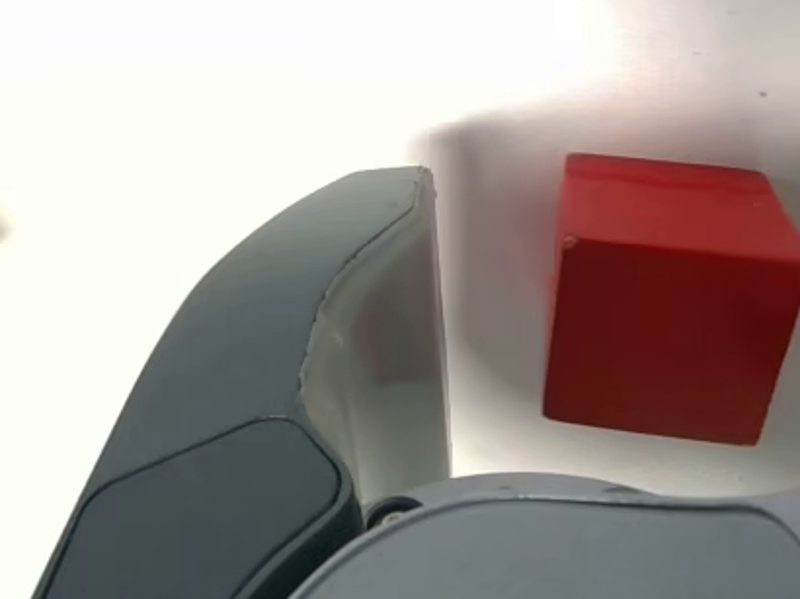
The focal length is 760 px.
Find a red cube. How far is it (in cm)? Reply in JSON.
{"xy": [683, 264], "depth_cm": 12.3}
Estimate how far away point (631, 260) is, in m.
0.12
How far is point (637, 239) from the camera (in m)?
0.12
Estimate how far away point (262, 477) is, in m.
0.07
